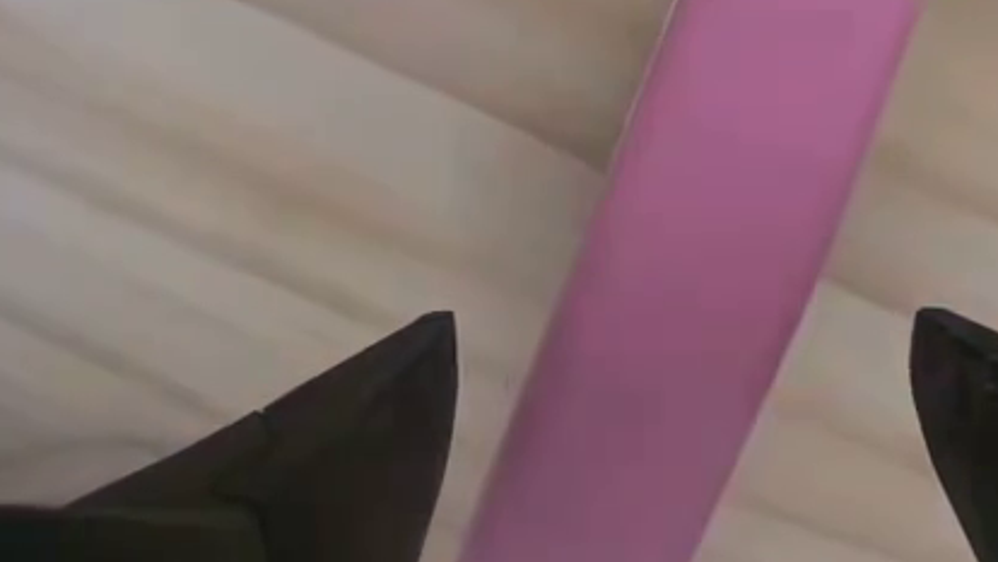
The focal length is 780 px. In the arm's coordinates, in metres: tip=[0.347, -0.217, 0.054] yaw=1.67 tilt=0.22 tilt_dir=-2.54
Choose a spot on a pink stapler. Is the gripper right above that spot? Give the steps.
Pink stapler: pixel (746, 145)
Where the gripper would land: (692, 343)
Offset right in the image: about 0.007 m
Offset up in the image: about 0.027 m
Image right, in the arm's axes = (cos(yaw), sin(yaw)) = (cos(1.67), sin(1.67)) = (-0.099, 0.995)
Image up, in the arm's axes = (-sin(yaw), cos(yaw)) = (-0.995, -0.099)
Move = offset right * image right + offset up * image up = 0.007 * (-0.099, 0.995) + 0.027 * (-0.995, -0.099) = (-0.028, 0.004) m
Target = tip + move = (0.347, -0.217) + (-0.028, 0.004) = (0.319, -0.213) m
Distance to move = sqrt((-0.028)^2 + 0.004^2) = 0.028 m
Lined up (within 0.02 m)? 0.028 >= 0.02, so no
